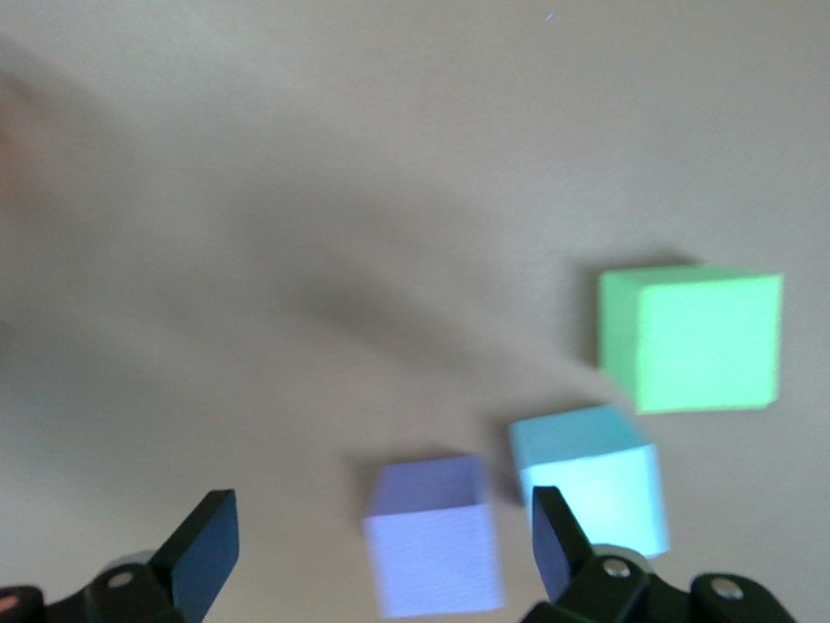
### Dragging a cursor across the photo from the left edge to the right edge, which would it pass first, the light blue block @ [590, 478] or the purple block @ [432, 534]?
the purple block

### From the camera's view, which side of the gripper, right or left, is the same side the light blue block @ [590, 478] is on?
right

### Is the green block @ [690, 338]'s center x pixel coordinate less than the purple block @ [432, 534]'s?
no

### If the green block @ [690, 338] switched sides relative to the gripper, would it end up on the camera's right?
no

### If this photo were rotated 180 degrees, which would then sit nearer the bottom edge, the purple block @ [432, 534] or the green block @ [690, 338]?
the green block

